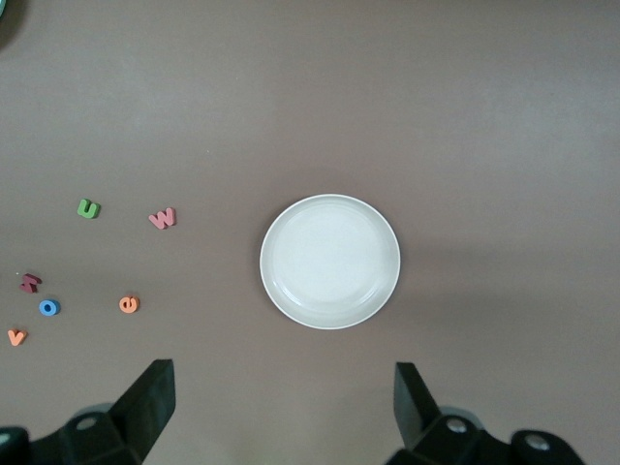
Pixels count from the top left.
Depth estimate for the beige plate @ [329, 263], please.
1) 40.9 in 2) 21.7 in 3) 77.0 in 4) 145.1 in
2) 21.7 in
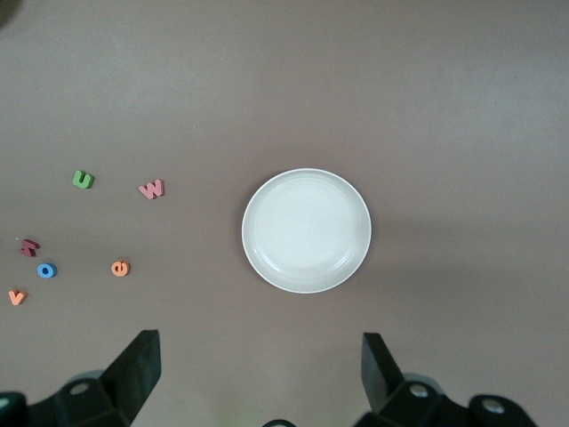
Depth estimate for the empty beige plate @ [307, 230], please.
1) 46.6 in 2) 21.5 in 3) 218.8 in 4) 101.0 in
2) 21.5 in
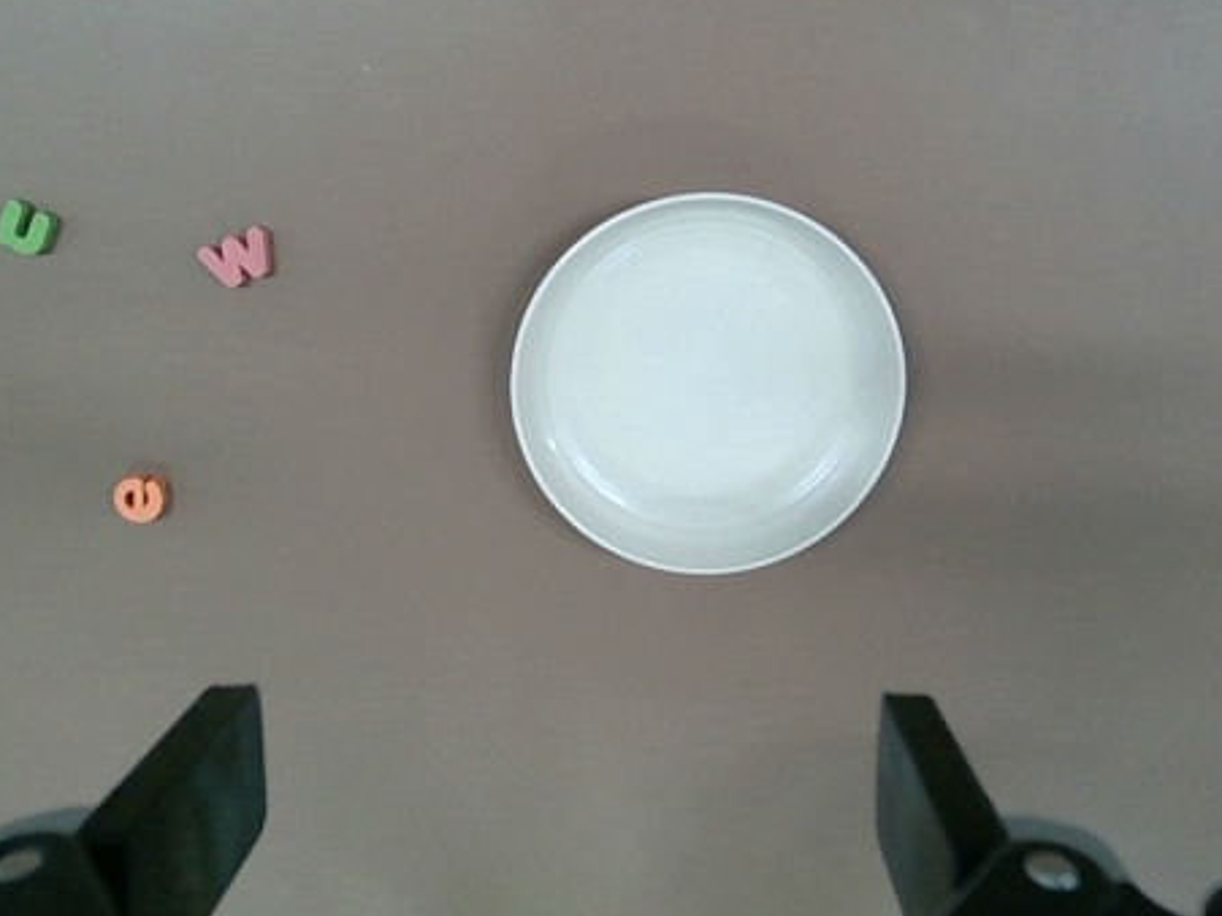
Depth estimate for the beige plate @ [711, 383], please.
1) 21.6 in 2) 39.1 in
1) 21.6 in
